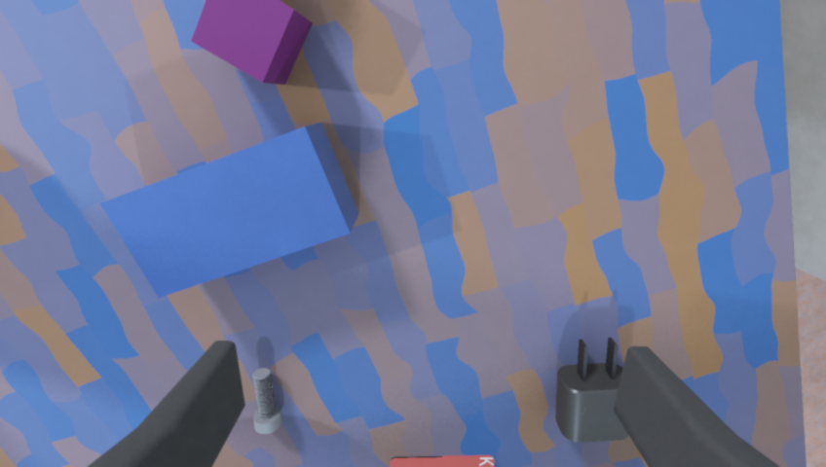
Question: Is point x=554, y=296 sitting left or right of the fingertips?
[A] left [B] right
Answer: [B]

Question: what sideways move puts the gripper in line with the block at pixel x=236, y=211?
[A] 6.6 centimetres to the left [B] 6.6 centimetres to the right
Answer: [A]

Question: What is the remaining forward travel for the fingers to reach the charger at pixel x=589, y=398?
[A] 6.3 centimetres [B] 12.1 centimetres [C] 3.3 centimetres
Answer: [A]

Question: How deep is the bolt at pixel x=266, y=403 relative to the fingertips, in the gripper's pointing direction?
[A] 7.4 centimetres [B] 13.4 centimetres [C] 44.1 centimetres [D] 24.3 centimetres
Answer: [A]

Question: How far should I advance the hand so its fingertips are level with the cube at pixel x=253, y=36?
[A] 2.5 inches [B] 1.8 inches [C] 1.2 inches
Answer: [A]

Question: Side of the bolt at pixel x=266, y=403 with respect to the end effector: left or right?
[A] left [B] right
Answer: [A]

